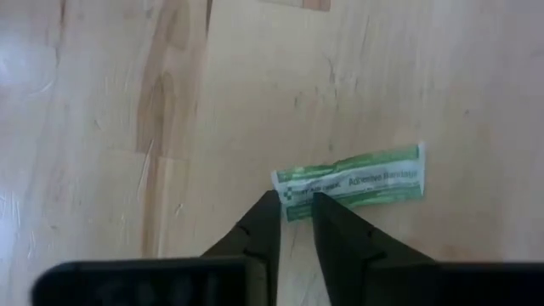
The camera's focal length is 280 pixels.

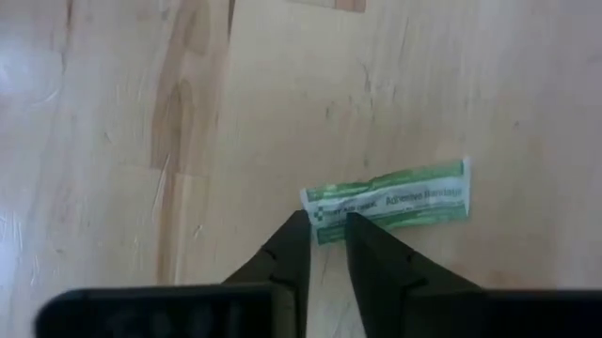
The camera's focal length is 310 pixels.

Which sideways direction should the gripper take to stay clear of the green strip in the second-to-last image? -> left
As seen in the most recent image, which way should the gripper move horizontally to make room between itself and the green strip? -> left
